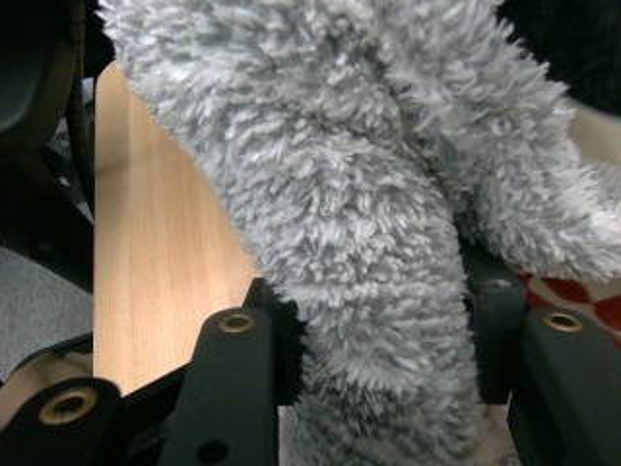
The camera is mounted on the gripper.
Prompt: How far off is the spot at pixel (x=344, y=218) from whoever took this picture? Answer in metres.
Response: 0.070

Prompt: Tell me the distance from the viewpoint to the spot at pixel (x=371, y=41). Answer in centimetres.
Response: 6.5

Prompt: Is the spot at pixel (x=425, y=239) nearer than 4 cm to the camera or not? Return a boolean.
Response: false

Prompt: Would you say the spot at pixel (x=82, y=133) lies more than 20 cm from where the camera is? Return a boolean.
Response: true

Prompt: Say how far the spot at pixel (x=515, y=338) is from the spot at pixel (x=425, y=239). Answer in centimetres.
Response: 2.4

